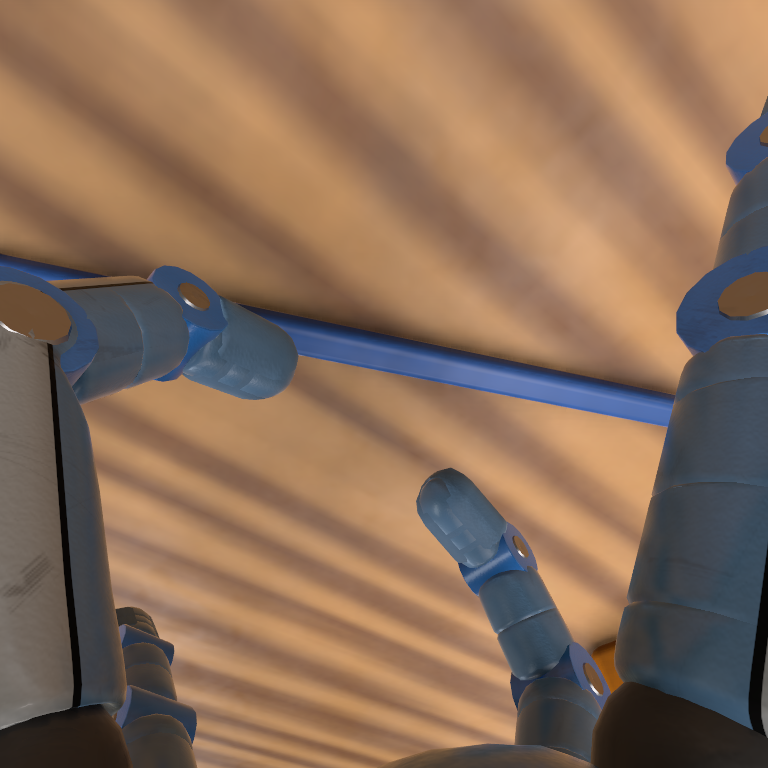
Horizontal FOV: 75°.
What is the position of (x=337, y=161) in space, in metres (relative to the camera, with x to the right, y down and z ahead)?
(-0.014, -0.065, 0.145)

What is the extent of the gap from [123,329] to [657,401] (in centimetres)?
18.4

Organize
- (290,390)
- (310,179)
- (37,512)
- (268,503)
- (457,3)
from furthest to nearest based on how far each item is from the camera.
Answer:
(268,503) > (290,390) > (310,179) > (457,3) > (37,512)

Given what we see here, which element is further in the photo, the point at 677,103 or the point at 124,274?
the point at 124,274

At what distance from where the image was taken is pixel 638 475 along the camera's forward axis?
0.223m

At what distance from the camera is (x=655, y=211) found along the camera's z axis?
0.157 metres

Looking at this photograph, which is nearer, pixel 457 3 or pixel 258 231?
pixel 457 3

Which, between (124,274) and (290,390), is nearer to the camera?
(124,274)

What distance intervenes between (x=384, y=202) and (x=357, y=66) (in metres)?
0.036

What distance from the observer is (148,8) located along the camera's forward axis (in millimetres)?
124

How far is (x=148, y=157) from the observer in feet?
0.469

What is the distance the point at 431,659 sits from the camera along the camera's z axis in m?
0.308

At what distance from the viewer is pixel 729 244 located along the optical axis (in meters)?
0.068

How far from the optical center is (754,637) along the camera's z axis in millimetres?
40

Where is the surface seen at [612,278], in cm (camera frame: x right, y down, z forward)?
(7.8, -3.6, 16.9)

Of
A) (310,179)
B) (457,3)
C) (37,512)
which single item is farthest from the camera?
(310,179)

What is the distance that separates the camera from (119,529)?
231 mm

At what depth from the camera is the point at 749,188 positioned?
0.071 meters

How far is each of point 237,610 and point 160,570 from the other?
0.049 m

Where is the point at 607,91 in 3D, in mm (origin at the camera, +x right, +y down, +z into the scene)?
(62, -81, 138)

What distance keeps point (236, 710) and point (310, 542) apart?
0.186 meters

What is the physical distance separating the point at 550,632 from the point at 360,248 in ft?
0.400

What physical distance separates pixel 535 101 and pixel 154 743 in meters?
0.181
